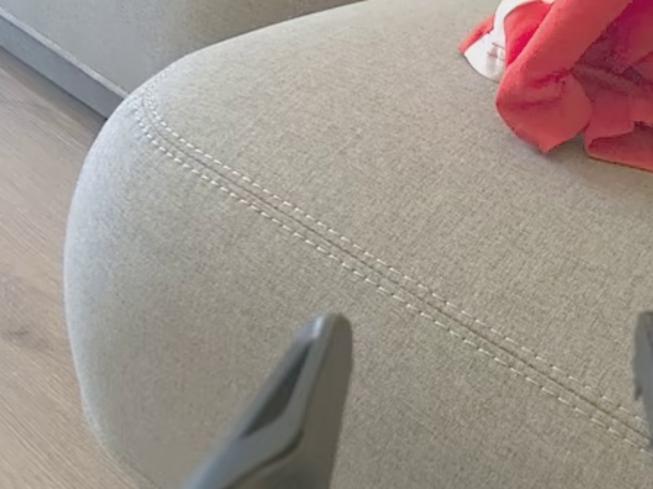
The image puts the surface at 618,54 at a depth of 291 millimetres.
Of the surface at 273,280 and the surface at 56,85, the camera is closer to the surface at 273,280.
The surface at 564,215 lies at roughly 278 millimetres from the camera.
In camera coordinates, the surface at 268,118 has a depth of 339 millimetres.
In camera coordinates, the surface at 411,488 has a depth of 272 millimetres.
The surface at 63,406 is at a depth of 624 millimetres.
